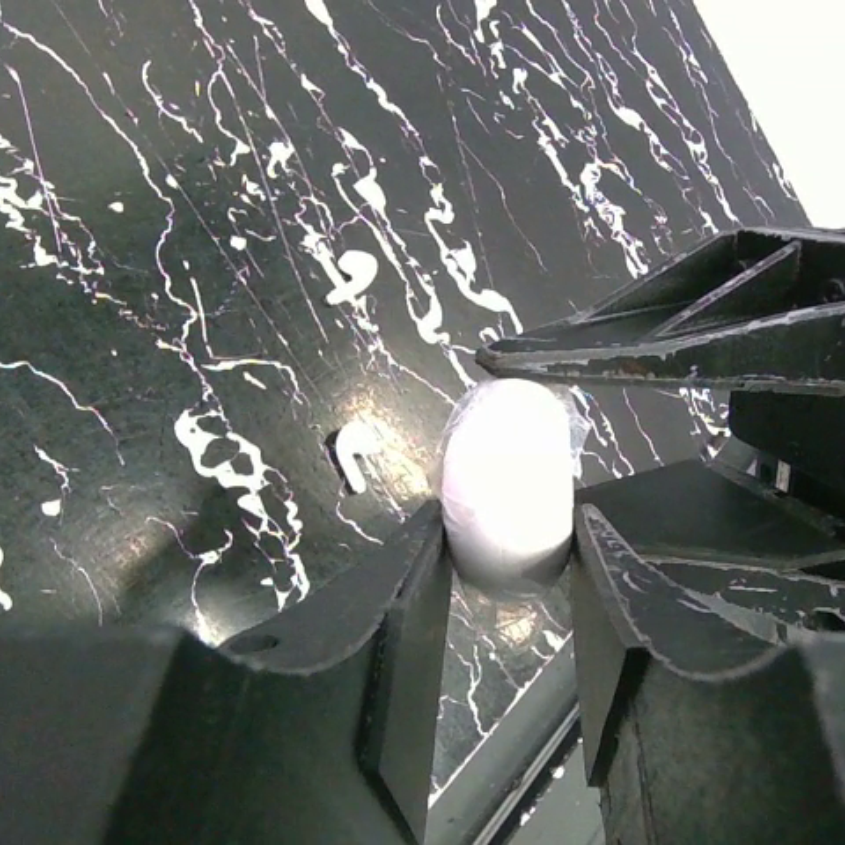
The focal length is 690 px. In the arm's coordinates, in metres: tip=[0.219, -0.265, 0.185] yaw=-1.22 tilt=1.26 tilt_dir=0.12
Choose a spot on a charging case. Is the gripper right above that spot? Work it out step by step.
Charging case: pixel (507, 467)
Going straight down, the gripper lands at: (262, 579)
Gap right in the image ≈ -0.013 m (as if seen from straight overhead; perspective puts the point's pixel right of the landing spot)
Gap up in the image ≈ 0.005 m
Image right, in the arm's axes = (cos(yaw), sin(yaw)) = (cos(-1.22), sin(-1.22)) = (0.344, -0.939)
Image up, in the arm's axes = (-sin(yaw), cos(yaw)) = (0.939, 0.344)
Move = gap right · image right + gap up · image up = -0.013 · (0.344, -0.939) + 0.005 · (0.939, 0.344) = (0.000, 0.014) m
Goal = tip + move = (0.219, -0.265) + (0.000, 0.014) = (0.219, -0.251) m
Length of the move = √(0.000² + 0.014²) = 0.014 m
Lined up (within 0.02 m)? 0.014 < 0.02, so yes
